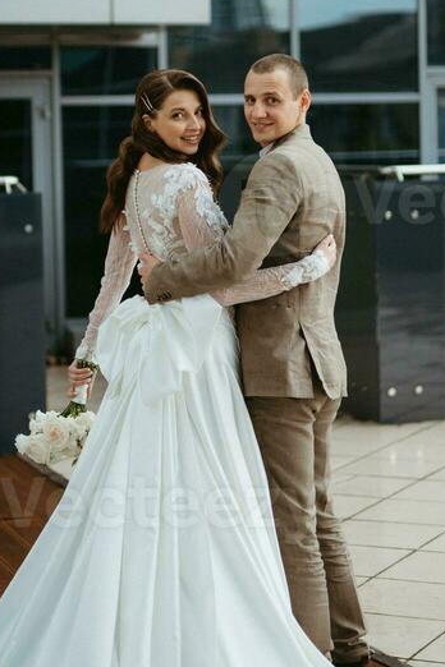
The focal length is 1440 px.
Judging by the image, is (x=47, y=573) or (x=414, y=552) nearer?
(x=47, y=573)

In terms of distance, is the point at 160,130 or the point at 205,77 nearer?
the point at 160,130

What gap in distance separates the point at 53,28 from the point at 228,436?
309 inches

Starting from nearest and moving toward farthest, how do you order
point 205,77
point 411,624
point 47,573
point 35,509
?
point 47,573 → point 411,624 → point 35,509 → point 205,77

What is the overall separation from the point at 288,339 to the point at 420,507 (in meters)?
2.86

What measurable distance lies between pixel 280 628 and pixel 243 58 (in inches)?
348

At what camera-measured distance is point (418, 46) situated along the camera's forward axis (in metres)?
12.4

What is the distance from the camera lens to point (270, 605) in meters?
3.68

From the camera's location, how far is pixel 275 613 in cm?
368

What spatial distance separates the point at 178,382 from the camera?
3.73m

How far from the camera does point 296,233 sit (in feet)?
12.7

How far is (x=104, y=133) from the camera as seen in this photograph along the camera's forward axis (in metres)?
11.6

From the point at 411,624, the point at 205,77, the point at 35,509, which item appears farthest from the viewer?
the point at 205,77

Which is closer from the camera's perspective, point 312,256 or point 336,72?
point 312,256

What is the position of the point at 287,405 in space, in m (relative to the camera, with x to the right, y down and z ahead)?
(0.17, 0.19, 3.91)

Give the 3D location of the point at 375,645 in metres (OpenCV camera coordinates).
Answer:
(0.49, 1.00, 4.74)

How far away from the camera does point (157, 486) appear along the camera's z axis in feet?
12.1

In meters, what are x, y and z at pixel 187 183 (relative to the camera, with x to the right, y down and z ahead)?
(-0.09, -0.40, 3.82)

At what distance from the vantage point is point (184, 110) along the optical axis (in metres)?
3.86

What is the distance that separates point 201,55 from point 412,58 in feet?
6.33

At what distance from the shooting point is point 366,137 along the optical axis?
12.3 m

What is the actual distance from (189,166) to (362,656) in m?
1.53

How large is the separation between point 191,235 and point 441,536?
8.86 ft
